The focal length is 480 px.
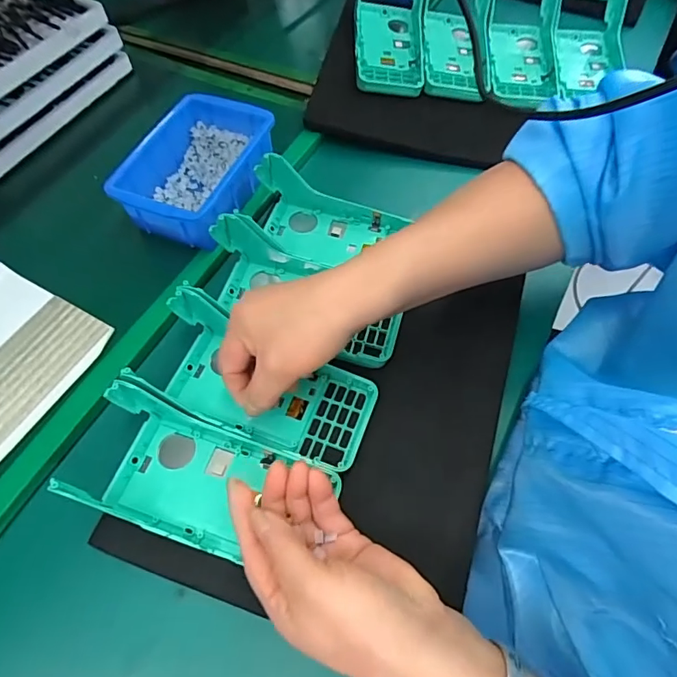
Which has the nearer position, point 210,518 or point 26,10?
point 210,518

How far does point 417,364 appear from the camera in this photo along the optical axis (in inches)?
15.10

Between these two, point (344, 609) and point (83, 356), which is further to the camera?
point (83, 356)

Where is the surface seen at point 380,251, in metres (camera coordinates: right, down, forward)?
(0.026, -0.054, 0.297)

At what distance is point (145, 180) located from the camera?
1.468 ft

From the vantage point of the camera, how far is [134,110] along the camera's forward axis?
1.887 ft

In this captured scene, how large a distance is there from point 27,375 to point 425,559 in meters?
0.337

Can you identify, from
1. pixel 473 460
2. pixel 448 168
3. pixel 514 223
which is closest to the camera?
pixel 514 223

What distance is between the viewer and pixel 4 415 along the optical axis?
364 mm

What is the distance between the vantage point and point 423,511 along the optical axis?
0.353 m

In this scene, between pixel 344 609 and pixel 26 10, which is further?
pixel 26 10

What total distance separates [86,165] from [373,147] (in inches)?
12.94

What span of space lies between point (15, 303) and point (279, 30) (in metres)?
0.538

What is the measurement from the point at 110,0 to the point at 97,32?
0.185 m

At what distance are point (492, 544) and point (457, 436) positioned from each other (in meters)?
0.088

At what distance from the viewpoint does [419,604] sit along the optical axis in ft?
0.794

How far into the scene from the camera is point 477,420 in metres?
0.376

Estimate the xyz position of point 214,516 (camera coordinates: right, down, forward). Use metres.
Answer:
(-0.085, 0.122, 0.328)

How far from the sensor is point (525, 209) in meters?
0.294

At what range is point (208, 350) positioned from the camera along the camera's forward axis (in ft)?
1.278

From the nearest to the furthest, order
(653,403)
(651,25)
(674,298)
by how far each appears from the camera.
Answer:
(653,403) → (674,298) → (651,25)

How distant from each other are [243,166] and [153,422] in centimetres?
23.9

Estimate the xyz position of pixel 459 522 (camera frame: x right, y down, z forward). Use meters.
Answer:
(0.088, 0.135, 0.348)
